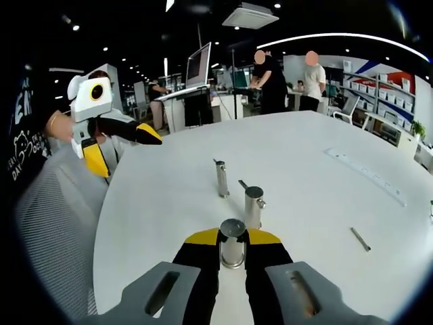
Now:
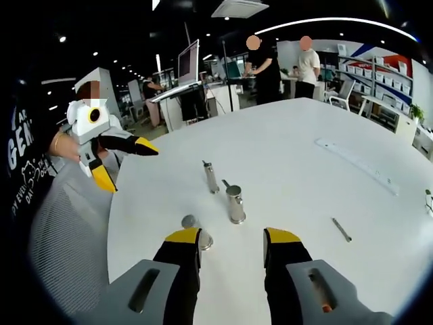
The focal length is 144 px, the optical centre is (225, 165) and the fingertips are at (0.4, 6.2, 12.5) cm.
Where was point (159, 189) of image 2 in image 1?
[160, 186]
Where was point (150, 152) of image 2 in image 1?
[153, 141]
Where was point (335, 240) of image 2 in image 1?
[354, 250]
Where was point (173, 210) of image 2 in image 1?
[175, 210]
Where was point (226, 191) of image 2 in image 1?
[246, 192]
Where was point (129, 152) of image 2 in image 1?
[129, 139]
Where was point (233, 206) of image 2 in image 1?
[252, 211]
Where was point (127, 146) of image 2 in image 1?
[127, 132]
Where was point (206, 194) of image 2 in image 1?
[214, 197]
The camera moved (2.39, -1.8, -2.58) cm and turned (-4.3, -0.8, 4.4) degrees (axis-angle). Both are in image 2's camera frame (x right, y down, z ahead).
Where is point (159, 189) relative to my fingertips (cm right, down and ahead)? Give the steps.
Same point in image 1: (160, 186)
Lens distortion: small
With the camera's turn undone = (160, 186) rotated by (4.3, 0.8, -4.4) degrees = (164, 180)
Shift in y = 180 - 189 = -9 px, too small to triangulate
Depth by eye ≈ 29.3 cm
Right of the camera ≈ -14.7 cm
Down from the camera ≈ 5.4 cm
Offset = (right, down, depth) - fingertips = (-14.7, 5.4, 29.3) - (0.4, 6.2, 12.5) = (-15.1, -0.8, 16.8) cm
Would closing now pinch that exact spot? no
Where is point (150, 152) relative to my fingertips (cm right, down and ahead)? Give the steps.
Same point in image 1: (153, 141)
Lens distortion: small
With the camera's turn undone = (153, 141) rotated by (4.3, 0.8, -4.4) degrees = (152, 136)
Shift in y = 136 - 152 = -16 px
Pixels from centre = 136 - 165 = -29 px
Depth = (focal length · move down - pixels from centre · move ahead) / shift = (144 · (-1.8) - (-29) · (-2.58)) / (-16) = (-259.2 - 74.82) / (-16) = -334.02 / (-16) = 20.9 cm
Right of the camera ≈ -12.1 cm
Down from the camera ≈ -2.1 cm
Offset = (right, down, depth) - fingertips = (-12.1, -2.1, 20.9) - (0.4, 6.2, 12.5) = (-12.5, -8.3, 8.4) cm
Would closing now pinch that exact spot? no
